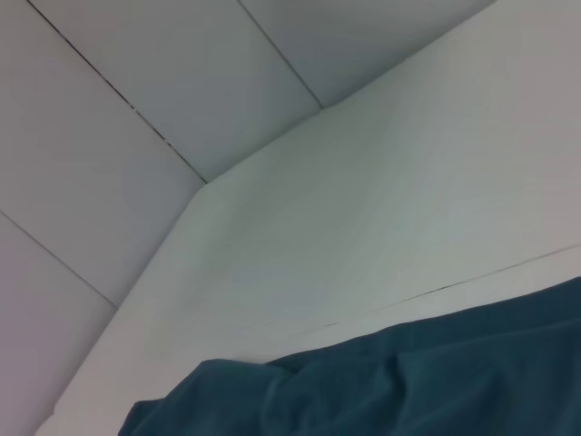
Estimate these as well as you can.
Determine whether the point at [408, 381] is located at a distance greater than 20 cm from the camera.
Yes

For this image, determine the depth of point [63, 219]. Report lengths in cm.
100.9 cm

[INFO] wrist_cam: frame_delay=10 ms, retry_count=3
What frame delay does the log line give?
The log line gives a frame delay of 10 ms.

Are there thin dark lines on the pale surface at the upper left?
Yes, a few thin dark lines run across it.

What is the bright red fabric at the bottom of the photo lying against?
The fabric isn't bright red; it's dark teal.

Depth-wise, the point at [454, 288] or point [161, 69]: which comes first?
The point at [454, 288]

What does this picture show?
It shows a piece of dark teal fabric along the bottom, with plain pale surfaces and a few thin seams behind it.

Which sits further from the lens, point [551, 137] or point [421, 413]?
Point [551, 137]

